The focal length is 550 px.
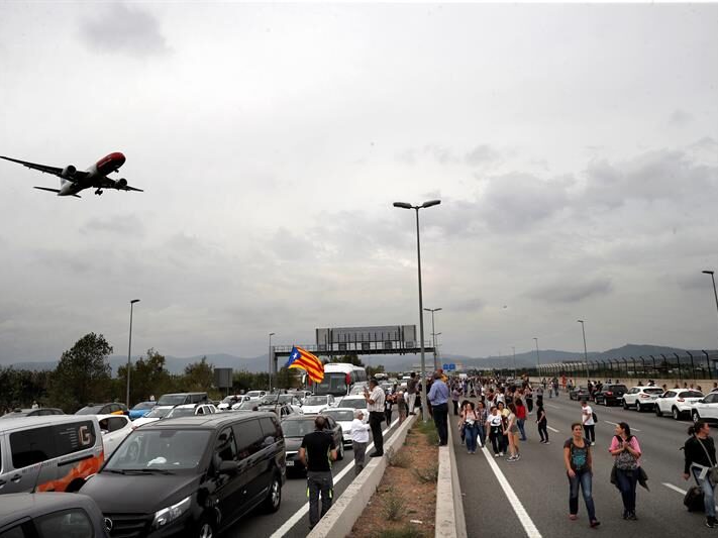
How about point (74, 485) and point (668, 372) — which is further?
point (668, 372)

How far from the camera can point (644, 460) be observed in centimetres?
1476

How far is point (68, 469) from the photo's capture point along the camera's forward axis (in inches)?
381

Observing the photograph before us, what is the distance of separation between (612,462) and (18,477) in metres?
13.6

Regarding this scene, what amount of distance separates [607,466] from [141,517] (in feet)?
38.9

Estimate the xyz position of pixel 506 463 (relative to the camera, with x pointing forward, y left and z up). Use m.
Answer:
(14.74, -3.96, -5.25)

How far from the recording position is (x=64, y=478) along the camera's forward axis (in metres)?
9.52

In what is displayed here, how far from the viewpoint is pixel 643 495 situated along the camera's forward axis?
10.6m

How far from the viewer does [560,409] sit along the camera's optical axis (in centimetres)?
3607

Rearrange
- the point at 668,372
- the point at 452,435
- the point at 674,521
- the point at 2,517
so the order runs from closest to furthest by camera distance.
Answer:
the point at 2,517 → the point at 674,521 → the point at 452,435 → the point at 668,372

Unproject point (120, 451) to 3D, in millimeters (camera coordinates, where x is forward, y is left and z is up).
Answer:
(8080, 3542, -2718)

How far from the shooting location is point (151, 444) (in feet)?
26.6

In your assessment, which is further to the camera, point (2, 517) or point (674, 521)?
point (674, 521)

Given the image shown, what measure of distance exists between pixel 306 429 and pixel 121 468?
26.0 ft

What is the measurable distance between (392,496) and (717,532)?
489cm

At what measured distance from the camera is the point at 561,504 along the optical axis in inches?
394

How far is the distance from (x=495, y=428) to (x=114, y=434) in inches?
423

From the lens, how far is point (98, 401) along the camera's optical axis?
35107 mm

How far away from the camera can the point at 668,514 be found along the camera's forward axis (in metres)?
9.11

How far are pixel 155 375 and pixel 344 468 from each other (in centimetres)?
3441

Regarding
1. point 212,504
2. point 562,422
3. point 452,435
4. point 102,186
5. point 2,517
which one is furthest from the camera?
point 562,422

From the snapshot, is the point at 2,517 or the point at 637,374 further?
the point at 637,374

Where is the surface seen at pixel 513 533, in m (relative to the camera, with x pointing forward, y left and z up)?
(8.12, -2.29, -3.92)
